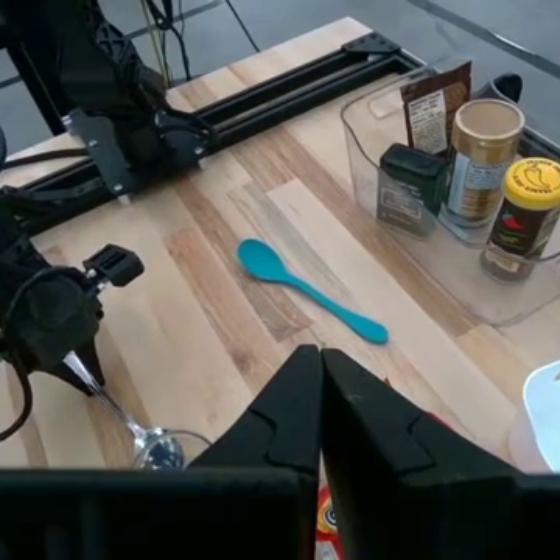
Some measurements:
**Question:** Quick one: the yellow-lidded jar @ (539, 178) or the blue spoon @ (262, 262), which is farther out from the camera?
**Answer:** the blue spoon

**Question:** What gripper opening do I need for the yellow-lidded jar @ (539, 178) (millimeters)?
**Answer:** ~46 mm

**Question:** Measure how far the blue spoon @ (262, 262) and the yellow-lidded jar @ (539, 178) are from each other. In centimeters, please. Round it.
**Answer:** ~26 cm

